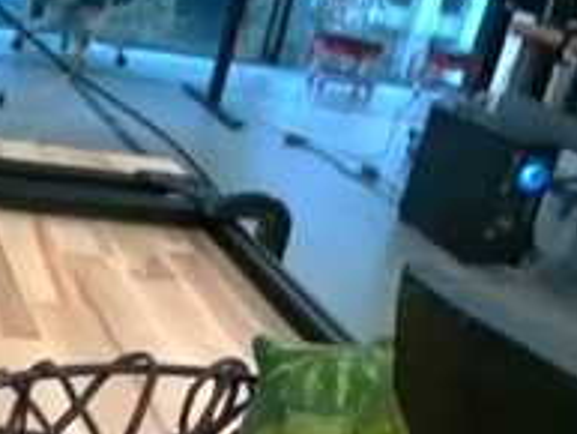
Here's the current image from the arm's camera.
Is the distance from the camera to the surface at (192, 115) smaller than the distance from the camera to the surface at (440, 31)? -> Yep.
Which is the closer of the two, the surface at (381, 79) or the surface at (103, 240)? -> surface at (103, 240)
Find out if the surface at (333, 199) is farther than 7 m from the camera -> Nope.
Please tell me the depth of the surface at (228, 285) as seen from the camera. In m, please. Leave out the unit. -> 0.73
